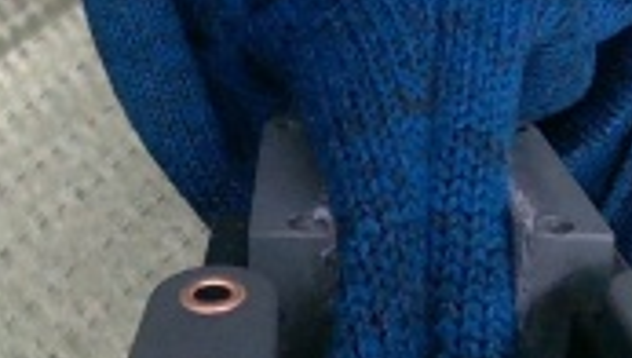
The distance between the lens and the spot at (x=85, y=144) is 14.6 in.
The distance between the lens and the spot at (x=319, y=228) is 3.3 in.
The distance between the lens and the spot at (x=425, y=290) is 3.3 in.
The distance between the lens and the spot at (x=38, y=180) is 14.5 in.
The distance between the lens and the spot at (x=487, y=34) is 3.6 in.
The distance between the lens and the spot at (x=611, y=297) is 2.9 in.
